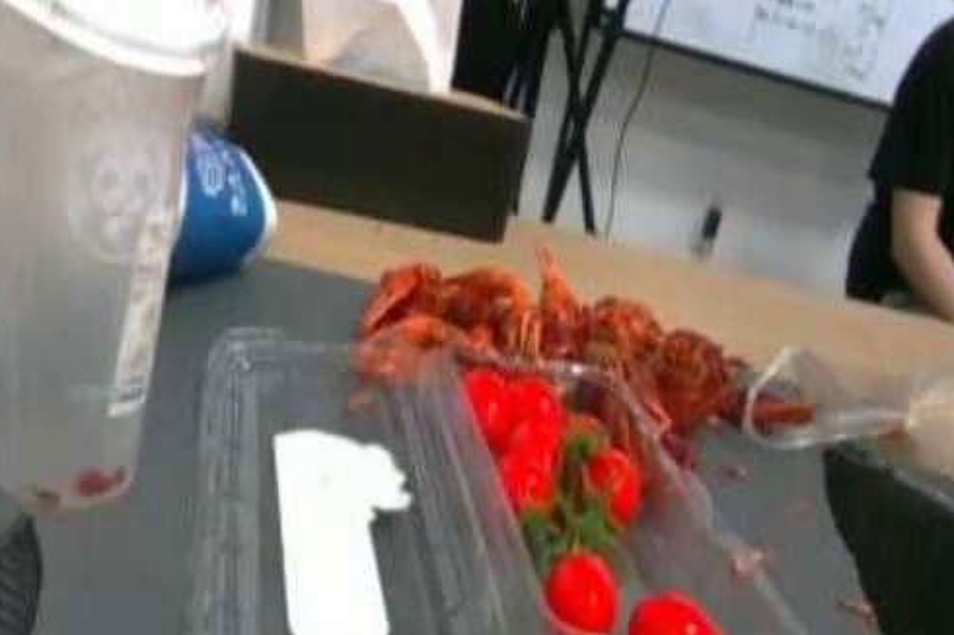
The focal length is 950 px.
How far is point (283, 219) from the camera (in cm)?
68.5
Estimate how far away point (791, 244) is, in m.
2.885
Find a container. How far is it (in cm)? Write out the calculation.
Pixel: (448, 558)
Endpoints: (197, 507), (515, 529)
Size in pixels = sqrt((515 - 197)^2 + (529 - 507)^2) = 319 px
Physical size: about 11.6 cm
Depth = focal length * physical size / size in pixels = 950 * 11.6 / 319 = 34.5 cm
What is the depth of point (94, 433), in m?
0.340
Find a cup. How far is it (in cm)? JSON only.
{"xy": [92, 12], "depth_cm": 27.7}
